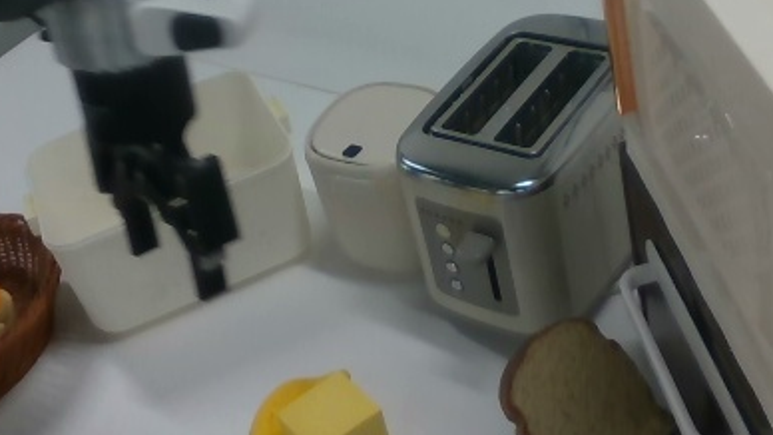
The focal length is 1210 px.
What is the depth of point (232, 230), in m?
0.772
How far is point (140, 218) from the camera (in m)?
0.866
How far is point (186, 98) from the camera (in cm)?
78.0
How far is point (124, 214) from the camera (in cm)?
85.7
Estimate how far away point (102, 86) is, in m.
0.753
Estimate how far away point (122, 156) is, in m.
0.809
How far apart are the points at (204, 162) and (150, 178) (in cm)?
5.0
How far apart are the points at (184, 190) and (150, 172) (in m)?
0.043
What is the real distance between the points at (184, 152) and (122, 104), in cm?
5.3
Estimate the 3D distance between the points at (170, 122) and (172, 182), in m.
0.040
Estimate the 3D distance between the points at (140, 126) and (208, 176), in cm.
5.3
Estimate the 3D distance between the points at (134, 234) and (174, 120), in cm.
13.3
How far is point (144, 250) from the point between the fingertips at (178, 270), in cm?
4.4
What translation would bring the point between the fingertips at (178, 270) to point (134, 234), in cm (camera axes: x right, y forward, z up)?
-3.5, 2.3, 2.2
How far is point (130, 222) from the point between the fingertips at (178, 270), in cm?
5.2
